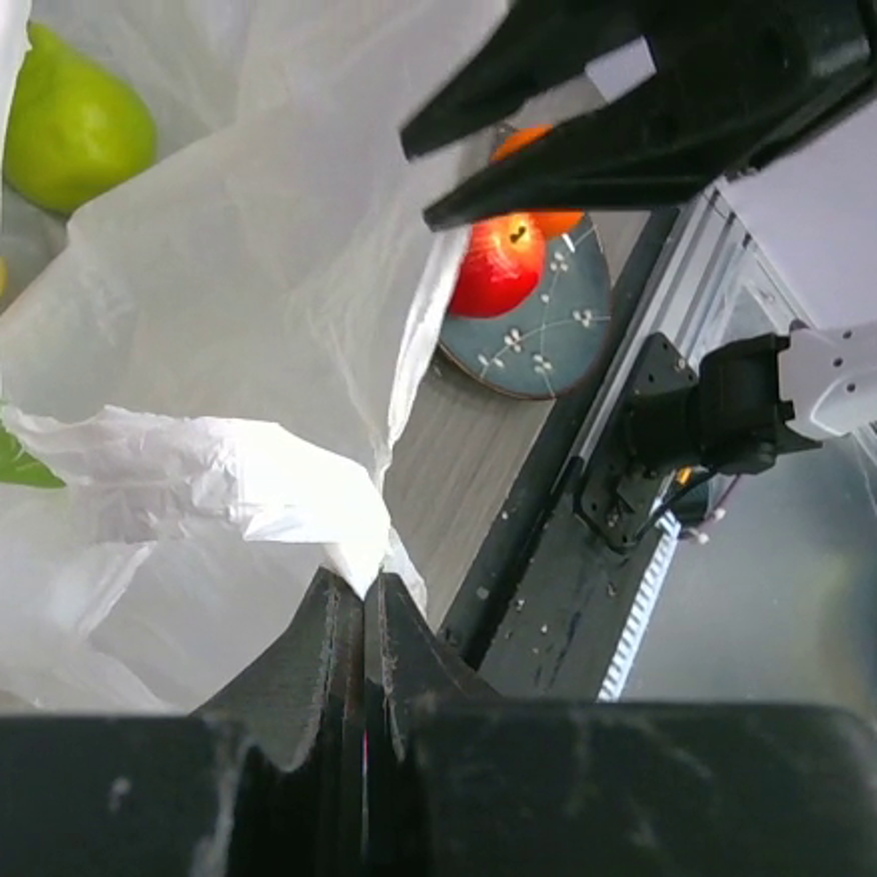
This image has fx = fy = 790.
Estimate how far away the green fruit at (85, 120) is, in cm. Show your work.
Real size ≈ 7.1 cm
Edges: (65, 214), (97, 65)
Size in pixels = √((97 − 65)² + (214 − 65)²) = 152 px
Distance from the camera = focal length × real size ÷ size in pixels = 790 × 7.1 ÷ 152 = 36.9 cm
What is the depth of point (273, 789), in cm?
4.4
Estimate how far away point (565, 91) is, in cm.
68.6
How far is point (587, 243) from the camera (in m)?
0.62
